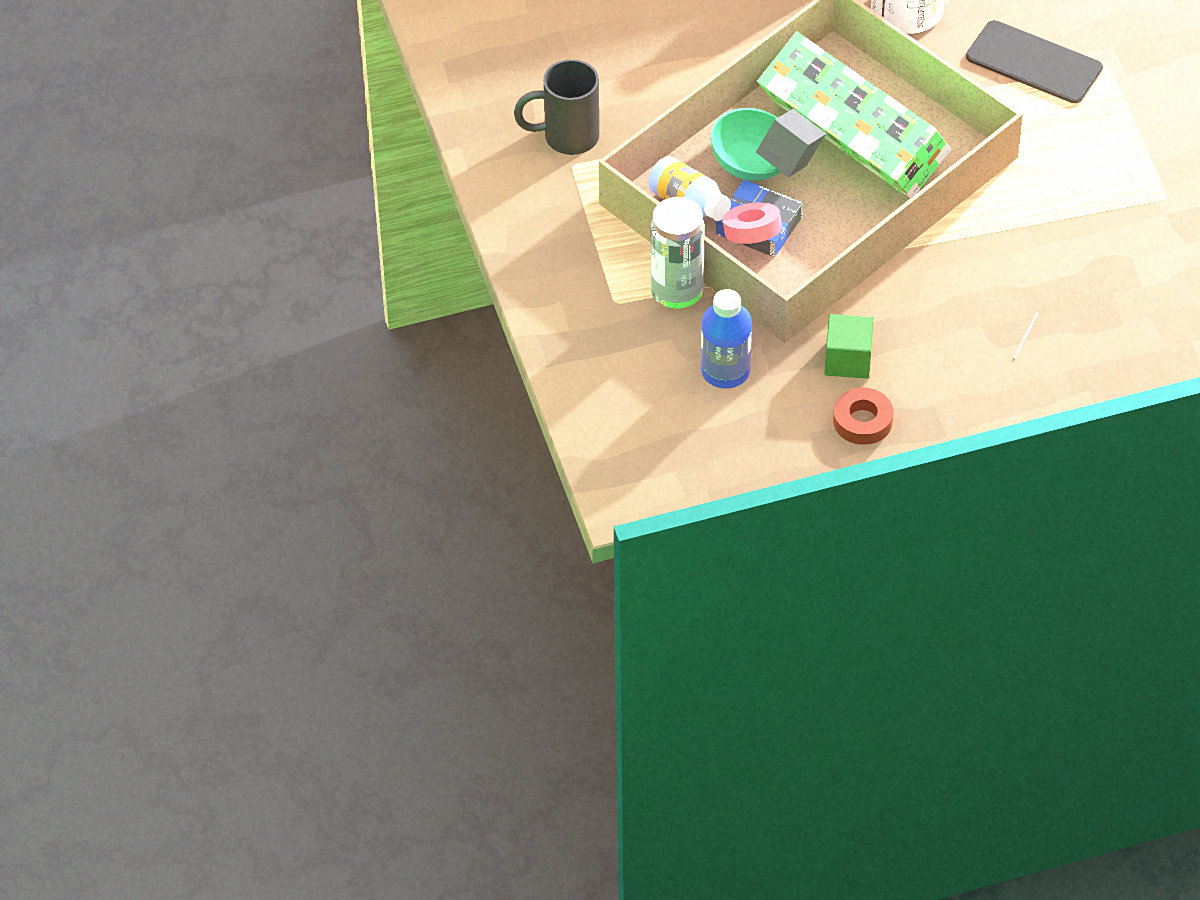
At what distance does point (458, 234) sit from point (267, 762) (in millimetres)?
797

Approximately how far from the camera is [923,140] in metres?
4.474

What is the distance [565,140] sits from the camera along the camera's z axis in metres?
4.571

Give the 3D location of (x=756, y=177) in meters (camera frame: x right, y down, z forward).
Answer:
(0.182, -0.317, 4.503)

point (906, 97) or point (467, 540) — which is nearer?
point (906, 97)

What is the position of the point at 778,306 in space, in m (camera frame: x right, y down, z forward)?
(0.201, -0.162, 4.370)

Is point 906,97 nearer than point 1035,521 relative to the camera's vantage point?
No

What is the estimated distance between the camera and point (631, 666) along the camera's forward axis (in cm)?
418.8

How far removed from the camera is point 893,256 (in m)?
4.486

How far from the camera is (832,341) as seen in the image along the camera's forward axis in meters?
4.345

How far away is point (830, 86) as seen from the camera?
4.535m

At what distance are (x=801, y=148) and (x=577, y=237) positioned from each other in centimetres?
28.2

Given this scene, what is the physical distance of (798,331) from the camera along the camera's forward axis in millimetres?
4417

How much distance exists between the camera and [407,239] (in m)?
5.231

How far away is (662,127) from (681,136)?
2.03 inches

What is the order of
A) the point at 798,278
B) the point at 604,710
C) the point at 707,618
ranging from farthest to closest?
the point at 604,710 > the point at 798,278 > the point at 707,618

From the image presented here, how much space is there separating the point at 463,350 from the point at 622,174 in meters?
0.857

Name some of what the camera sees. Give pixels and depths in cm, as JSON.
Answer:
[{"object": "block", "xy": [790, 142], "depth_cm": 446.1}, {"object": "cube", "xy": [849, 346], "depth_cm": 434.0}]
